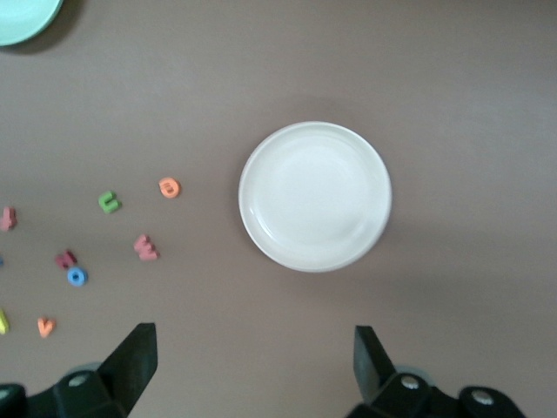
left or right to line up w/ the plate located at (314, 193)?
right
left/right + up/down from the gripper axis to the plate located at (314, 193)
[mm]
60 millimeters right, 47 millimeters up
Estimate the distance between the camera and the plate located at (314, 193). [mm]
462 millimeters
